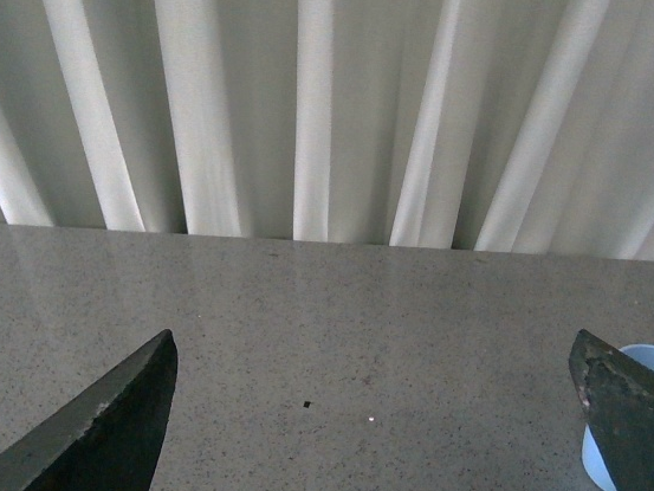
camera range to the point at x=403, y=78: 55.6 centimetres
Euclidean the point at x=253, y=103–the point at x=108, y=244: 28.2 centimetres
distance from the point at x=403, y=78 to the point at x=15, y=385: 51.7 centimetres
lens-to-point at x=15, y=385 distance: 43.6 centimetres
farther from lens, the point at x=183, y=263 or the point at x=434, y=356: the point at x=183, y=263
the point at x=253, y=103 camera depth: 58.5 centimetres
